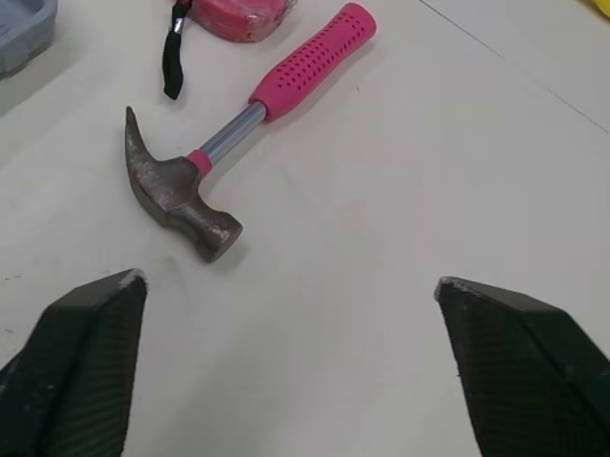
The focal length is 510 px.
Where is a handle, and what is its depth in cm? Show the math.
Position in the image: (288, 83)
Edge pixels: (300, 47), (327, 76)
Apparent size = sqrt((327 - 300)^2 + (76 - 47)^2) = 40 px
True size ≈ 2.0 cm
Distance = focal length * true size / apparent size = 510 * 2.0 / 40 = 25.5 cm
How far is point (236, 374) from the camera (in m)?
0.21
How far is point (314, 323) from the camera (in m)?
0.22
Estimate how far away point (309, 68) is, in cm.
26.3
